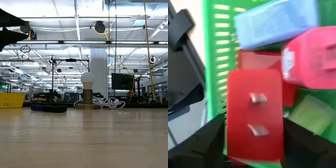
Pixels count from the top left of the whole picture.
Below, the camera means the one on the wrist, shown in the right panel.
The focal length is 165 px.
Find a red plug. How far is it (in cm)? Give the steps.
Pixel: (325, 54)
Opposite edges: (321, 27), (321, 88)
Apparent size = 88 - 27 = 61 px
Physical size: about 3.4 cm
Depth = focal length * physical size / apparent size = 165 * 3.4 / 61 = 9.2 cm
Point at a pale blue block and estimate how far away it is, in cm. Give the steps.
Pixel: (274, 23)
Opposite edges: (236, 31), (316, 10)
Apparent size = sqrt((316 - 236)^2 + (31 - 10)^2) = 83 px
Physical size: about 5.7 cm
Depth = focal length * physical size / apparent size = 165 * 5.7 / 83 = 11.3 cm
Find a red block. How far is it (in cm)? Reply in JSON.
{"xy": [254, 114], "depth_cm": 8.3}
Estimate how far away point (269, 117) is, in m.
0.082
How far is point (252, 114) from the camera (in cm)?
8.3
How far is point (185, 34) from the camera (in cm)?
22.2
